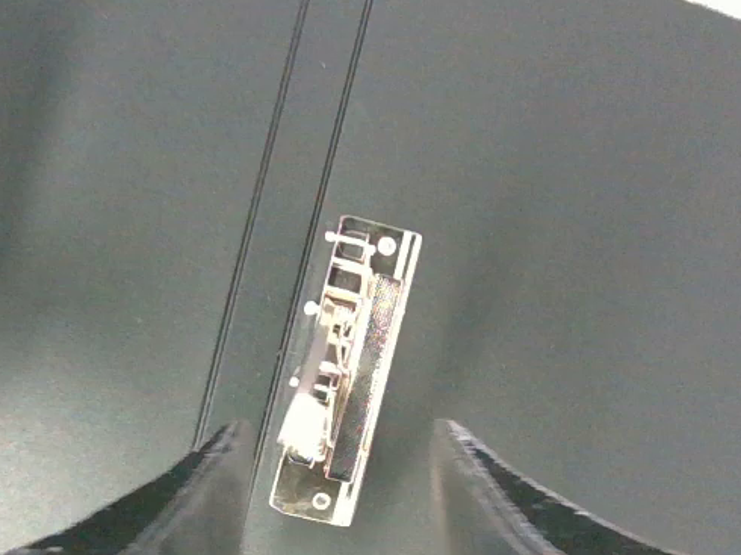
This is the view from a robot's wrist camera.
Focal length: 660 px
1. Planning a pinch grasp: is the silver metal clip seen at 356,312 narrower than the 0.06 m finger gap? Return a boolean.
true
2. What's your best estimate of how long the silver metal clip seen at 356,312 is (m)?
0.101 m.
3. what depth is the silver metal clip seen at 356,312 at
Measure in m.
Looks like 0.217 m.
